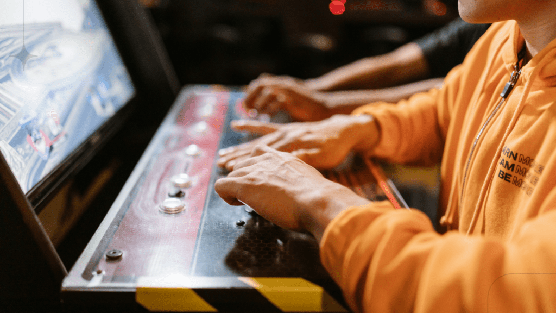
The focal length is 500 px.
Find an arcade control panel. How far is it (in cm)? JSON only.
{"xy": [203, 230], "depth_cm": 57.4}
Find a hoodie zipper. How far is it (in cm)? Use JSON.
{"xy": [496, 110], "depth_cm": 63.3}
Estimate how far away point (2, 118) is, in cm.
55.6
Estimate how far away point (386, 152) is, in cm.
80.4
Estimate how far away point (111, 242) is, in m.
0.55
